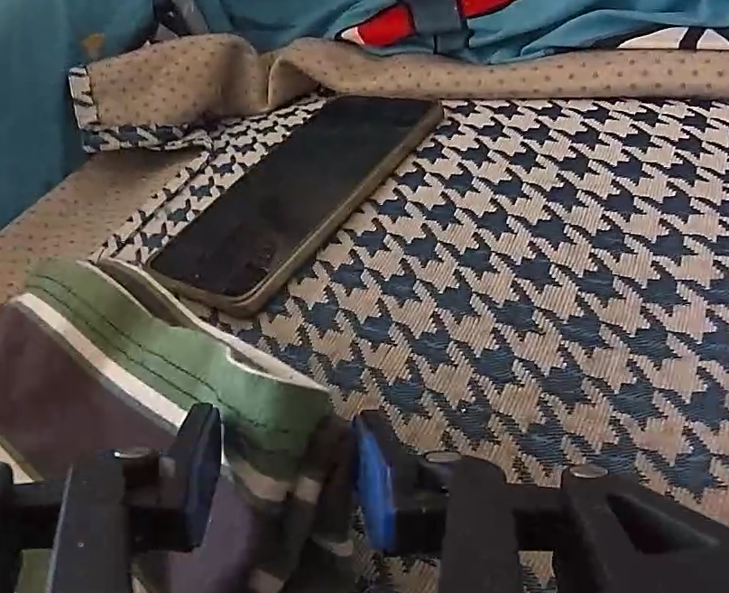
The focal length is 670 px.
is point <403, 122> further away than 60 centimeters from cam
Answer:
no
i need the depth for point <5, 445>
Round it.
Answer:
19 centimeters
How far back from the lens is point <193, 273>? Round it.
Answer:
30 centimeters
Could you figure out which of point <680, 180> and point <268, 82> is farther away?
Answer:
point <268, 82>
